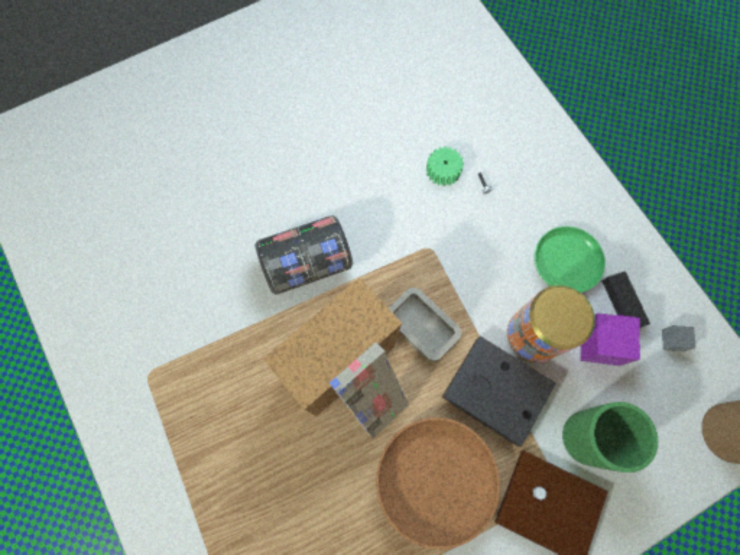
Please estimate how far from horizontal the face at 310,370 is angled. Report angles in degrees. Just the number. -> 0
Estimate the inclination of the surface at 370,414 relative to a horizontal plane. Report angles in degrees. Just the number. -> 70
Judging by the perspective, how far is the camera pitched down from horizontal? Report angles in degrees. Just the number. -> 73
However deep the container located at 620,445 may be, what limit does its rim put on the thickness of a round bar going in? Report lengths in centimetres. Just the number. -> 6.4
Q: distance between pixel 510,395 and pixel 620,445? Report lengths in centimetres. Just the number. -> 14.1
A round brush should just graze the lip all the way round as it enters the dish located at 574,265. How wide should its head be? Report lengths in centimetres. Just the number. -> 9.1
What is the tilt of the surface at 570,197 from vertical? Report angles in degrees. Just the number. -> 90
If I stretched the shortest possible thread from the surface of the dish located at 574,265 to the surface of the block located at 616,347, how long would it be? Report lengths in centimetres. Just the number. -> 3.6
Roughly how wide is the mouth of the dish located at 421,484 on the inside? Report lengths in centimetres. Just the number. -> 13.8
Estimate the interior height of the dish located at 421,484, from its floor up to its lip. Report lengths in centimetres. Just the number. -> 2.4
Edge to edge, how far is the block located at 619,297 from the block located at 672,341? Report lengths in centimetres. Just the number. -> 2.4
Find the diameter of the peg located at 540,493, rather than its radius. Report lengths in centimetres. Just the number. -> 1.2
